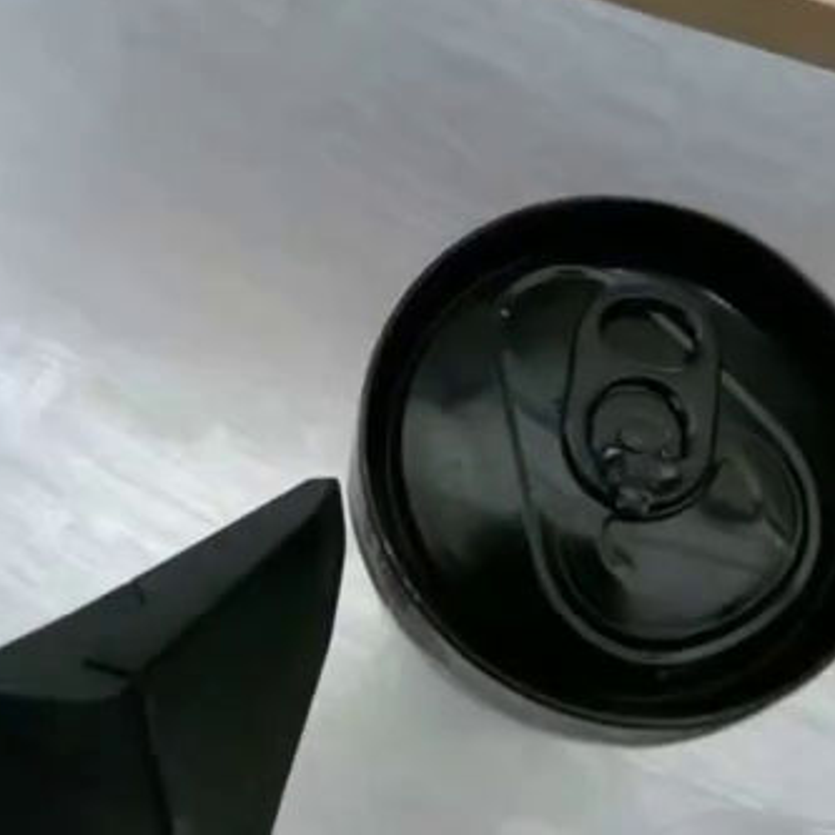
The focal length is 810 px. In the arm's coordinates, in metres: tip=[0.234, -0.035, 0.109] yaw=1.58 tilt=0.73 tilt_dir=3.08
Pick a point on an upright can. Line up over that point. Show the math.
Upright can: at (628, 465)
Going straight down, the gripper lands at: (598, 518)
Gap right in the picture ≈ 0.001 m
Gap up in the picture ≈ 0.003 m
Picture right, in the arm's axes = (cos(yaw), sin(yaw)) = (cos(1.58), sin(1.58)) = (-0.009, 1.000)
Picture up, in the arm's axes = (-sin(yaw), cos(yaw)) = (-1.000, -0.009)
Move = gap right × picture right + gap up × picture up = 0.001 × (-0.009, 1.000) + 0.003 × (-1.000, -0.009) = (-0.003, 0.001) m
New position = tip + move = (0.234, -0.035) + (-0.003, 0.001) = (0.231, -0.034) m
Distance to move = √((-0.003)² + 0.001²) = 0.003 m
Lined up already (within 0.02 m)? 0.003 < 0.02, so yes
